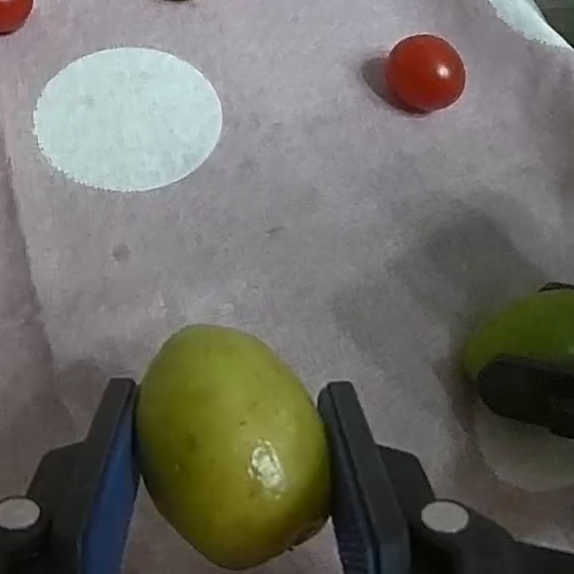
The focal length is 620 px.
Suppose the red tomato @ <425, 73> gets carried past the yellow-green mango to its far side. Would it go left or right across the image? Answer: Left.
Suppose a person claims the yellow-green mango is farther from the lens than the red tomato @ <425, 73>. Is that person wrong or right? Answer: Wrong.
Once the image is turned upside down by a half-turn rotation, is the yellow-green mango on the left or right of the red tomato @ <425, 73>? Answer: Right.
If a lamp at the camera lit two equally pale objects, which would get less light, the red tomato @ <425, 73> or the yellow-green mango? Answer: The red tomato.
